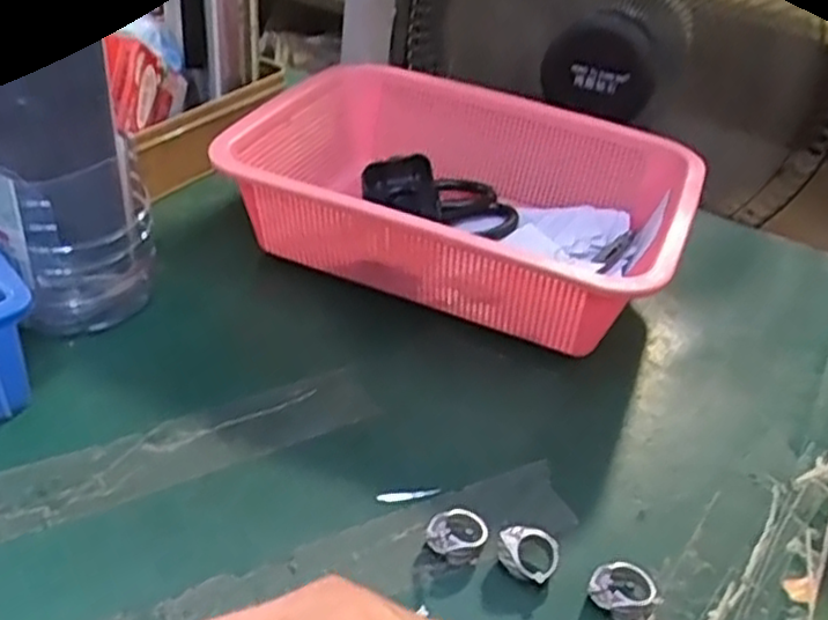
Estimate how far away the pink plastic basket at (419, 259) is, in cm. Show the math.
Edge pixels: (224, 130), (672, 278)
Actual span ≈ 33.7 cm
Span in pixels = √((672 − 224)² + (278 − 130)²) = 472 px
Focal length ≈ 810 px
Distance from the camera = focal length × actual span / span in pixels = 810 × 33.7 / 472 = 57.8 cm
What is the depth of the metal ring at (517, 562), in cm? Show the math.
Edge pixels: (497, 555), (559, 555)
Actual span ≈ 2.9 cm
Span in pixels = 559 − 497 = 62 px
Distance from the camera = focal length × actual span / span in pixels = 810 × 2.9 / 62 = 37.9 cm
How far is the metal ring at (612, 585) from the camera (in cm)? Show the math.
Edge pixels: (586, 589), (657, 589)
Actual span ≈ 3.3 cm
Span in pixels = 657 − 586 = 71 px
Distance from the camera = focal length × actual span / span in pixels = 810 × 3.3 / 71 = 37.6 cm
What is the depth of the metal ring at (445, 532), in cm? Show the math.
Edge pixels: (425, 531), (488, 531)
Actual span ≈ 3.0 cm
Span in pixels = 488 − 425 = 63 px
Distance from the camera = focal length × actual span / span in pixels = 810 × 3.0 / 63 = 38.6 cm
